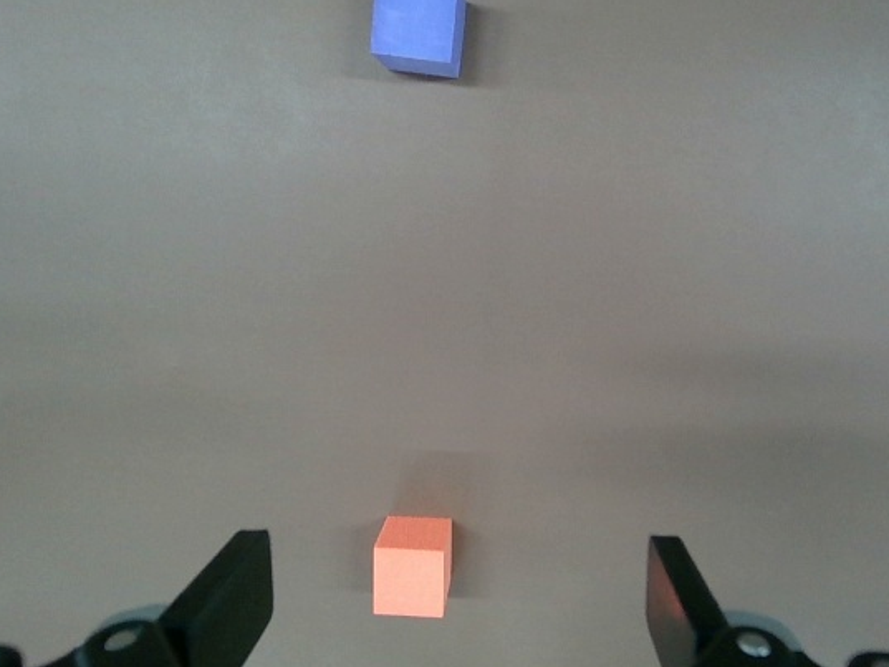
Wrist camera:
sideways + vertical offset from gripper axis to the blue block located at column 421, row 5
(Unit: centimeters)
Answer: Left: 4.7 centimeters, up: 24.3 centimeters
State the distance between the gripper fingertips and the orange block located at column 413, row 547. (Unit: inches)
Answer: 15.8 inches
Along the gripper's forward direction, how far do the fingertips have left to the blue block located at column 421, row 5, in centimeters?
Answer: 31.8 centimeters
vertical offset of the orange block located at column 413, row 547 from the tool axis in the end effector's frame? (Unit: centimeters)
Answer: Down: 17.8 centimeters
